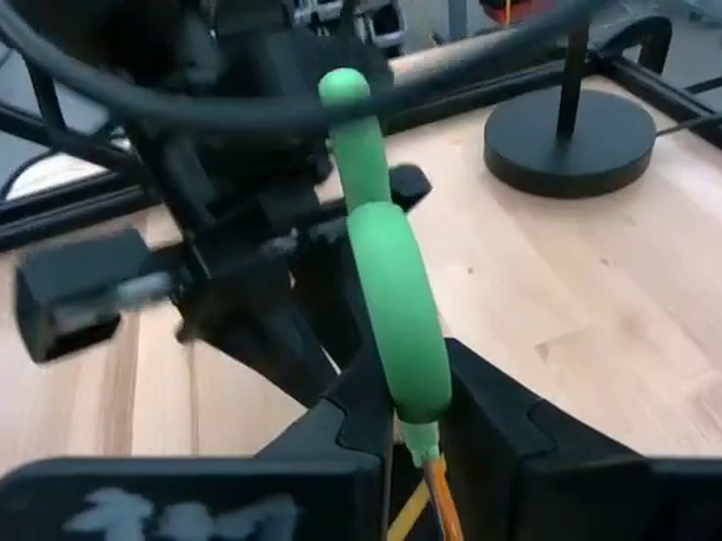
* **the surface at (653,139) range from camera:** 17 inches.
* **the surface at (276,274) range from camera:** 7 inches.
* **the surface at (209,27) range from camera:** 7 inches.
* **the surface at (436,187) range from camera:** 19 inches.
